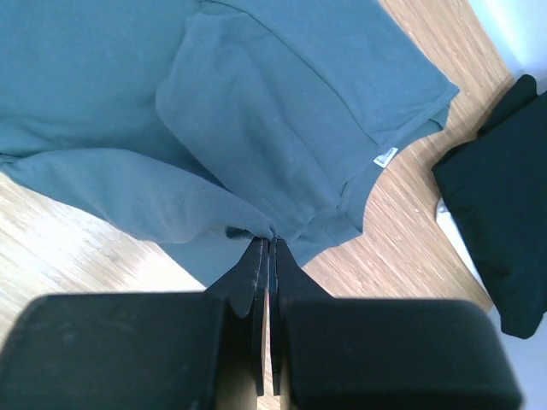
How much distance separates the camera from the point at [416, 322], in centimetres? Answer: ~3.3 centimeters
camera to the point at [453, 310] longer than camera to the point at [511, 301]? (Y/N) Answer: N
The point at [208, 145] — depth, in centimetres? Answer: ~28.3 centimeters
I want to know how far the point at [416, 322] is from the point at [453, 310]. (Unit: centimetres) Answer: ~0.4 centimeters
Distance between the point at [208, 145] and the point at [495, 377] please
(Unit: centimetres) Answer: ~27.3 centimeters
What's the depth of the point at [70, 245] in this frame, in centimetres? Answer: ~27.1 centimeters
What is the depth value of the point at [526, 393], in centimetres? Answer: ~37.4 centimeters
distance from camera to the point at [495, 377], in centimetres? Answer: ~3.0 centimeters
